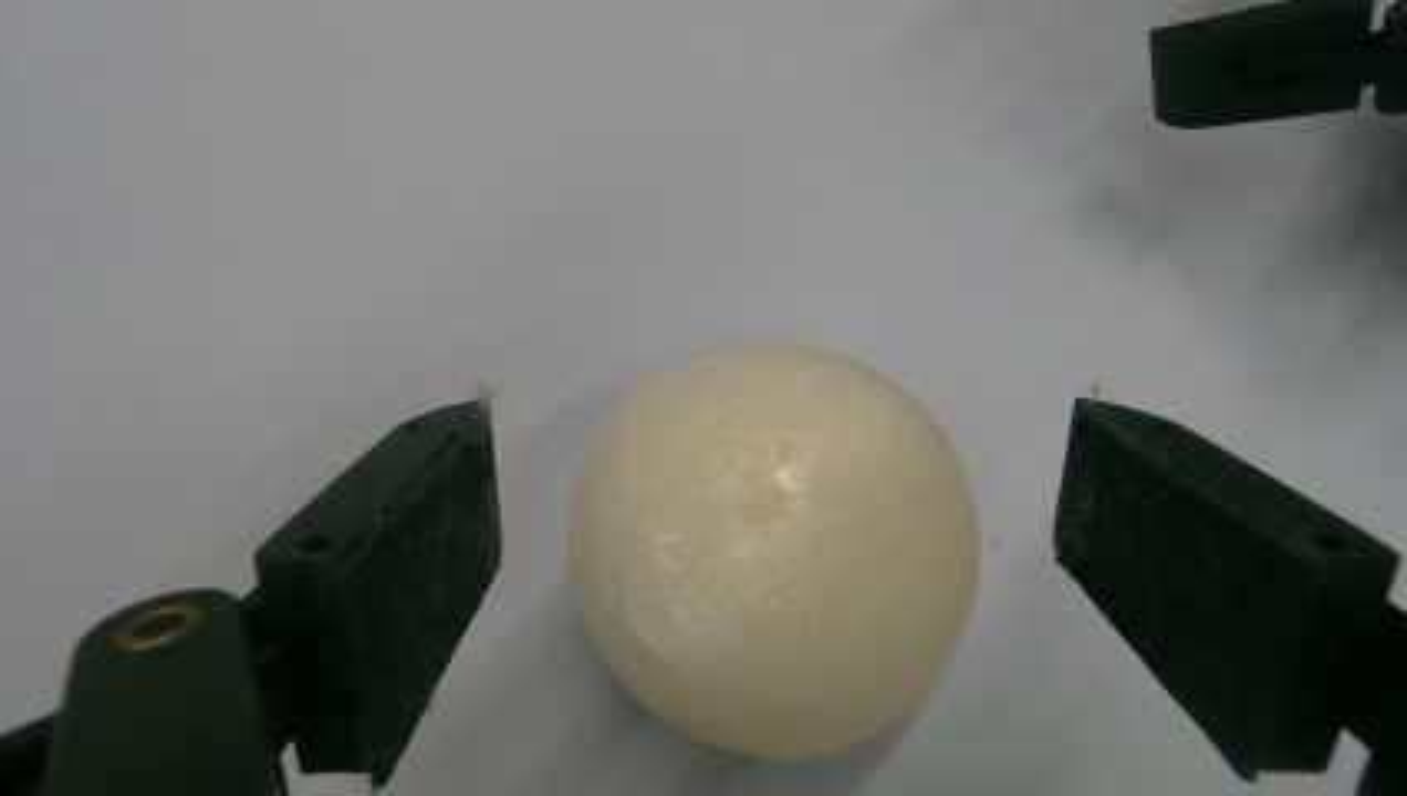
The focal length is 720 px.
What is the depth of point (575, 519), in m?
0.115
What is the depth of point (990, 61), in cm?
22.5
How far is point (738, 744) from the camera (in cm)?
10.6
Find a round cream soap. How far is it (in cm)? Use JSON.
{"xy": [774, 512], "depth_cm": 11.0}
